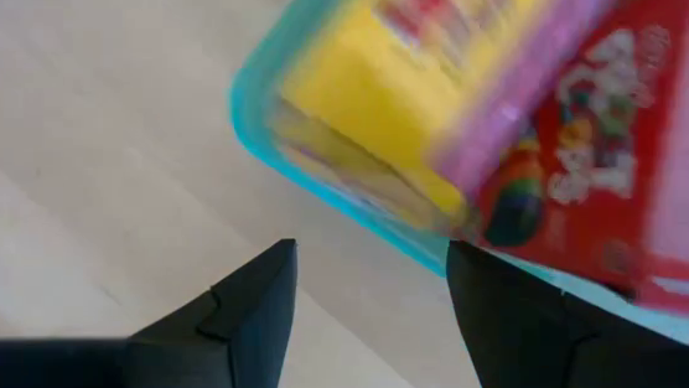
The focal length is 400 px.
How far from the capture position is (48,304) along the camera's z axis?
18.0 centimetres

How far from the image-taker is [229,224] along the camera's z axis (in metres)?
0.191

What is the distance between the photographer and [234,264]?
0.192m

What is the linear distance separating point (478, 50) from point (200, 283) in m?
0.164

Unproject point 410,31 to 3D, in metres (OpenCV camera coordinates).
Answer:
(0.012, -0.028, 0.070)

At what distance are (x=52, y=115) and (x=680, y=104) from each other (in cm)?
22.5

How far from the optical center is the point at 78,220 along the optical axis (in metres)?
0.181

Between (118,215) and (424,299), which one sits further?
(424,299)

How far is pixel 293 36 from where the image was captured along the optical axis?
193 mm

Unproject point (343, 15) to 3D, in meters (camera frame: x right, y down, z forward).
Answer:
(0.000, -0.032, 0.071)

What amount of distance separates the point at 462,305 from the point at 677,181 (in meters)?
0.053

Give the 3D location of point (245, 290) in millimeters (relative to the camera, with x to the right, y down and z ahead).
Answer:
(-18, 18, 75)

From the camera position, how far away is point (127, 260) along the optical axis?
0.606ft

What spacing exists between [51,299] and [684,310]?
22.8 centimetres

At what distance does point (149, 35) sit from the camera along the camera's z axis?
0.184m

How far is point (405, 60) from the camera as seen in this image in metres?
0.070

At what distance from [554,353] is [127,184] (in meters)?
0.182

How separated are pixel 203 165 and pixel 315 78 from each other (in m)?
0.132

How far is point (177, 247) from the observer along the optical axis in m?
0.188

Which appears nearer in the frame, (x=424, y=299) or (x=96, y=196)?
(x=96, y=196)
